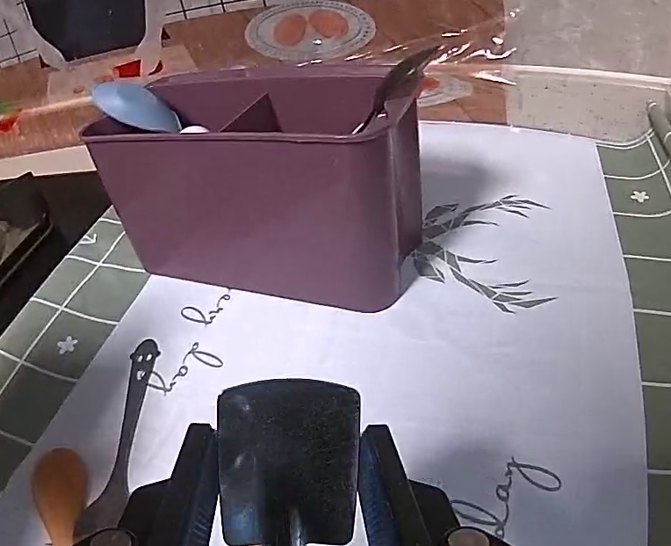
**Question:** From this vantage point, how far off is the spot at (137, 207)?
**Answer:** roughly 31.0 cm

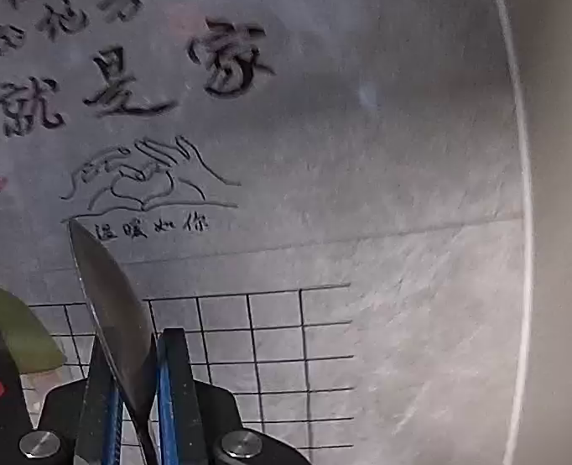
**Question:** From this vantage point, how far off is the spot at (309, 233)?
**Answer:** roughly 38.2 cm

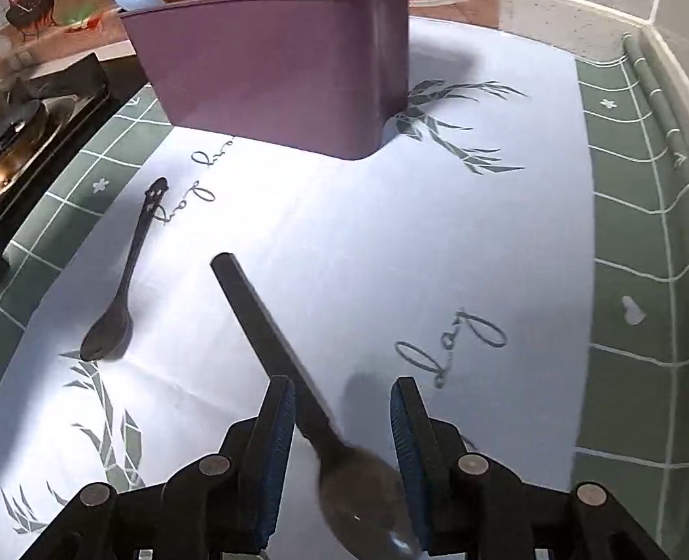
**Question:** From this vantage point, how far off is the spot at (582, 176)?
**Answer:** roughly 20.7 cm

